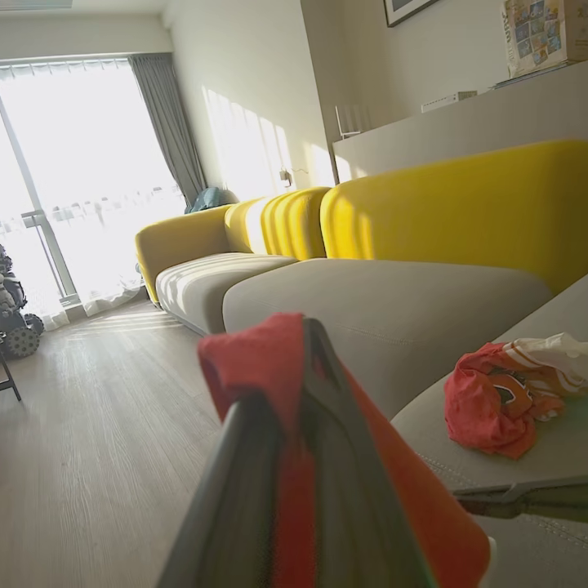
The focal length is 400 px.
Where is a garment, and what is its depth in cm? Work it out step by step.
Pixel: (509, 385)
Endpoints: (449, 435), (583, 343)
Apparent span = sqrt((583 - 449)^2 + (435 - 343)^2) = 163 px
Actual span: about 19.8 cm
Distance from the camera = focal length * actual span / apparent span = 400 * 19.8 / 163 = 48.6 cm
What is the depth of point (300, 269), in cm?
169.6
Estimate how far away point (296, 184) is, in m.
2.72
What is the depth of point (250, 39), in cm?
271.6
